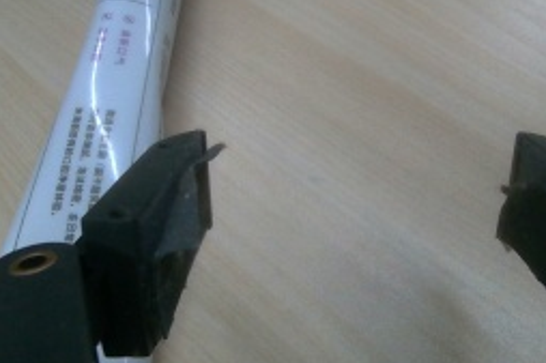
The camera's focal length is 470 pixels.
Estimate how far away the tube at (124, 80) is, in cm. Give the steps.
Physical span ≈ 2.7 cm
Edges: (77, 64), (160, 93)
Apparent span = √((160 − 77)² + (93 − 64)²) = 88 px
Distance from the camera = focal length × physical span ÷ apparent span = 470 × 2.7 ÷ 88 = 14.4 cm
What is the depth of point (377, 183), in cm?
15.1
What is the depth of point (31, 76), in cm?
17.9
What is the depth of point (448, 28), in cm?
18.7
